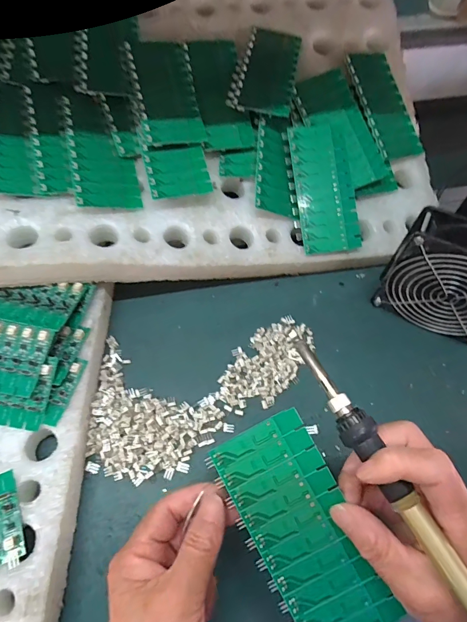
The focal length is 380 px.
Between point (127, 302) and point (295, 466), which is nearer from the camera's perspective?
point (295, 466)

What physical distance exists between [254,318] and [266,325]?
0.015m

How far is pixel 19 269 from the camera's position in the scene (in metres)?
0.337

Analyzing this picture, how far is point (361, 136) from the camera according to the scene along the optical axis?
42.5cm

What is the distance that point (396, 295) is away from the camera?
39.2 cm

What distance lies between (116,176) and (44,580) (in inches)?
13.71

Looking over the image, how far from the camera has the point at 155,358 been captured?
391mm

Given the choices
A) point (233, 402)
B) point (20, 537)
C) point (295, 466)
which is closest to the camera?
point (295, 466)

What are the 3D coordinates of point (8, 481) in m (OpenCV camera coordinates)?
(-0.178, 0.134, 0.298)

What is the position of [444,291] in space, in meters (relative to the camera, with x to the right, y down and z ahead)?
(0.200, -0.018, 0.357)

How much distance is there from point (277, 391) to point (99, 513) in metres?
0.189

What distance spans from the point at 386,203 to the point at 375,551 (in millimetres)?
350

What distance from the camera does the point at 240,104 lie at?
40.4cm

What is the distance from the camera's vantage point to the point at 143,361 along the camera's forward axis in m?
0.388

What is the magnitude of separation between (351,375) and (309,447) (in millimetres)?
166

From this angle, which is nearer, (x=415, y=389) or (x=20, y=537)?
(x=20, y=537)

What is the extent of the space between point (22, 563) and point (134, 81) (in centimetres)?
44.6

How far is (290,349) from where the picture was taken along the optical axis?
389 millimetres

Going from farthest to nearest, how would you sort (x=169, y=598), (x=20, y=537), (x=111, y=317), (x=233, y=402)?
(x=111, y=317)
(x=233, y=402)
(x=20, y=537)
(x=169, y=598)

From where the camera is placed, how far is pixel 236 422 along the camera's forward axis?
35.8 cm

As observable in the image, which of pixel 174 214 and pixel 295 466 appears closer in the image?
pixel 295 466

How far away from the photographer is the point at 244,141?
41.5 cm

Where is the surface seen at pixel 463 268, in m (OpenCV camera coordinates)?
(0.199, -0.036, 0.327)
